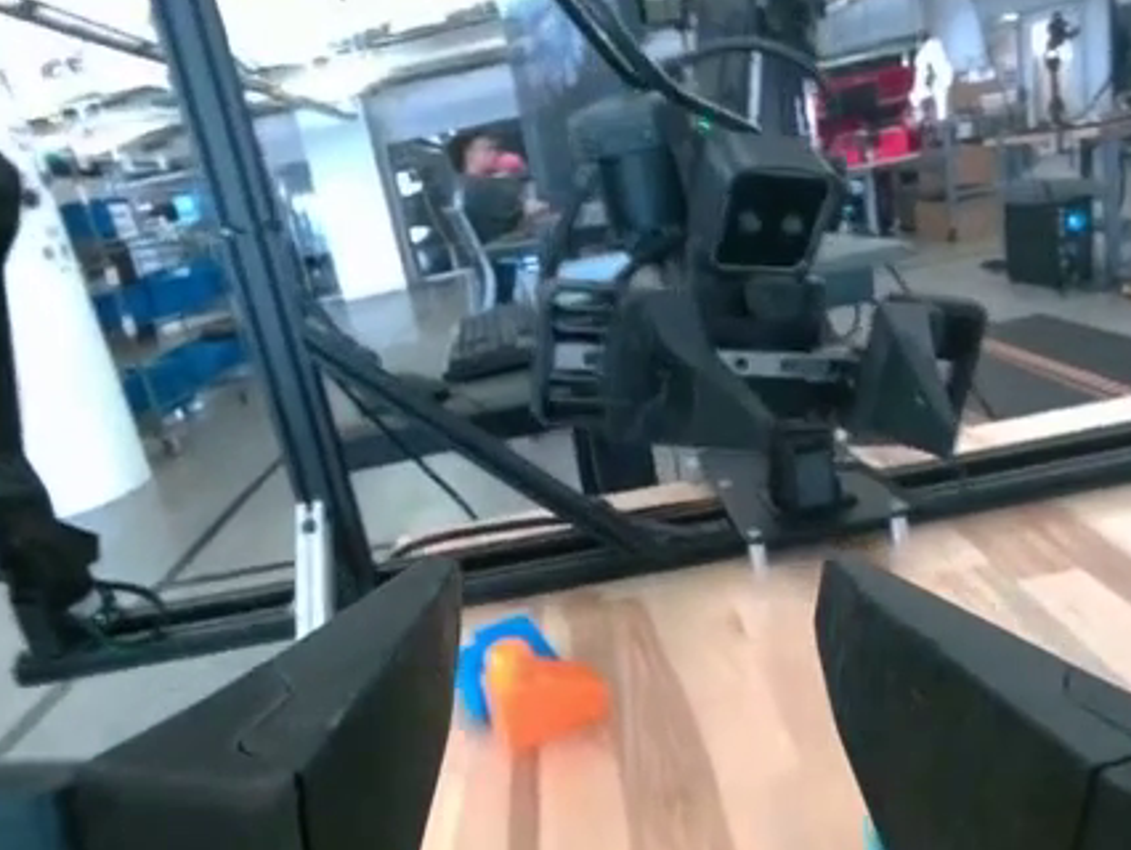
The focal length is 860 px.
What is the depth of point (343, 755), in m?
0.066
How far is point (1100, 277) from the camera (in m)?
4.458
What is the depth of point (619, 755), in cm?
46.6
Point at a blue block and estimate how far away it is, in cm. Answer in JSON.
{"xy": [516, 628], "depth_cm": 55.4}
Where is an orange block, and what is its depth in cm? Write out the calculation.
Pixel: (545, 694)
Endpoints: (522, 640), (561, 733)
Apparent size = √((561 - 522)² + (733 - 640)²) = 101 px
Real size ≈ 5.8 cm
Depth = focal length · real size / apparent size = 860 · 5.8 / 101 = 49.4 cm
